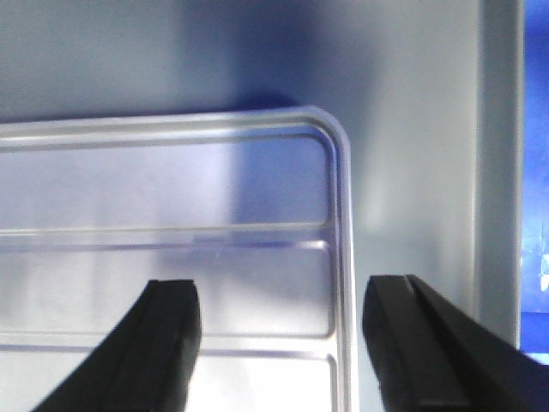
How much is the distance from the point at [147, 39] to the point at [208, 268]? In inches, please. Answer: 3.6 in
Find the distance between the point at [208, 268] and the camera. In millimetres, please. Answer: 157 mm
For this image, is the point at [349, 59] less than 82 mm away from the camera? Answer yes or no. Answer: no
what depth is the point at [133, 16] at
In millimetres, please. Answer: 167 mm
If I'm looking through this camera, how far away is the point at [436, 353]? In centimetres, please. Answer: 8.0 cm
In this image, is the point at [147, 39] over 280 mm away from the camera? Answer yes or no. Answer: no
